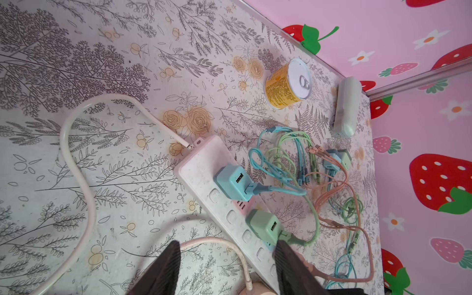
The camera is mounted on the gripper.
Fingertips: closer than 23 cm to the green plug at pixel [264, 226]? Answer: yes
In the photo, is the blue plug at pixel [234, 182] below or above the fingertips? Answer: above
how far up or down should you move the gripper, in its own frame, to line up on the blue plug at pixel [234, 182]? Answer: 2.8 cm down
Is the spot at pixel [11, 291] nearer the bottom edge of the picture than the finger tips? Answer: yes
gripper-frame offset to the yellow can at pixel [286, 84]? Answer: 10.9 cm right, then 5.9 cm up, then 26.2 cm forward
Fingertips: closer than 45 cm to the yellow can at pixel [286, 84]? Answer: yes
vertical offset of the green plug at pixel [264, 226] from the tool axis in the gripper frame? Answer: 9.3 cm down
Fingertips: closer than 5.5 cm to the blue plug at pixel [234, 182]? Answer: no
